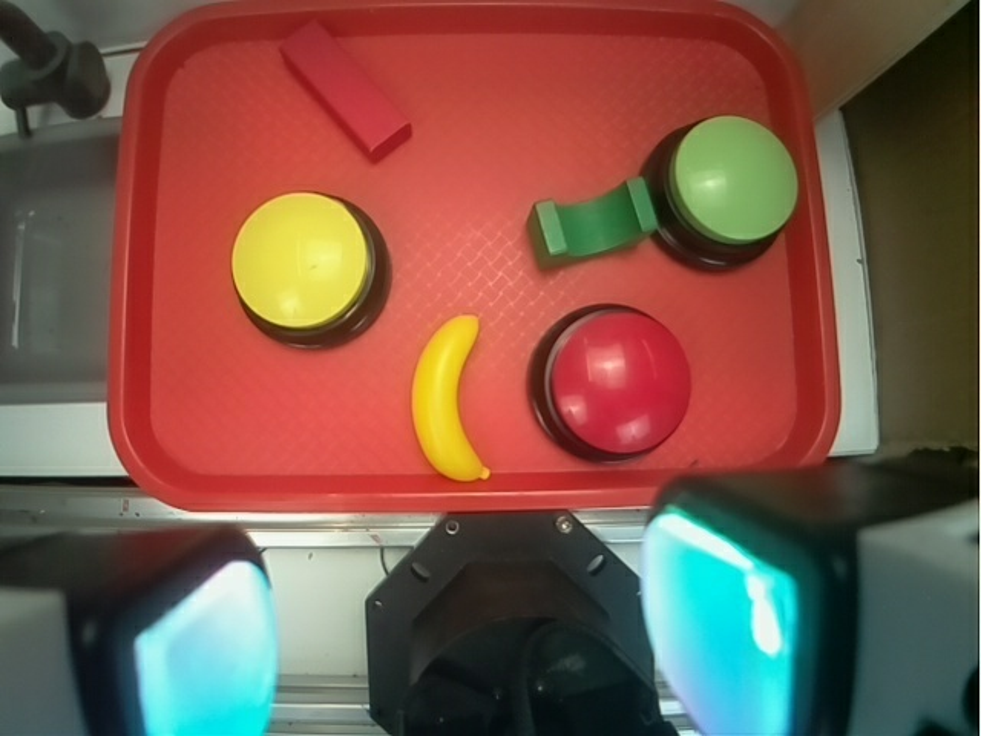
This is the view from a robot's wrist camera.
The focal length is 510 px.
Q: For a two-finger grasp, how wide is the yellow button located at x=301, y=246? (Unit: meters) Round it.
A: 0.07
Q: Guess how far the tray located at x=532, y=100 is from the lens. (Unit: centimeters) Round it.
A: 29
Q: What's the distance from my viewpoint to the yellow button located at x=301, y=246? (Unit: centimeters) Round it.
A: 25
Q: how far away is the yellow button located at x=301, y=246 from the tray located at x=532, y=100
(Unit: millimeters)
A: 162
